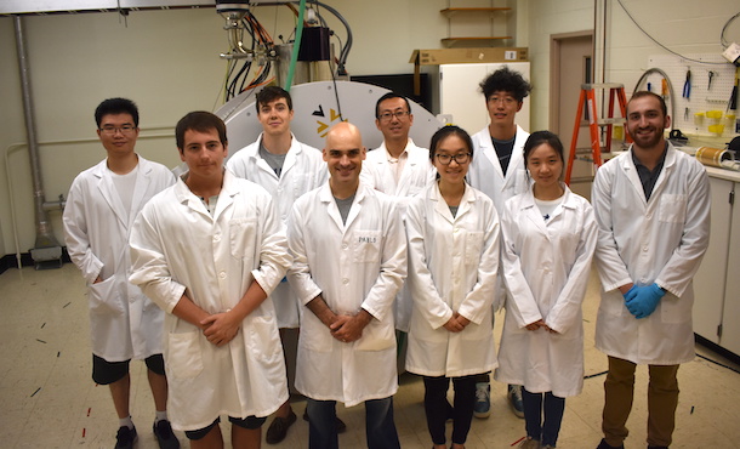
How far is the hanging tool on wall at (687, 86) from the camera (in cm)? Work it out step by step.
Edge pixels: (689, 69), (685, 99)
Actual size ≈ 19.5 cm
Apparent size = √((689 - 685)² + (99 - 69)²) = 30 px
Focal length ≈ 610 px
Distance from the camera = focal length × actual size / apparent size = 610 × 19.5 / 30 = 396.5 cm
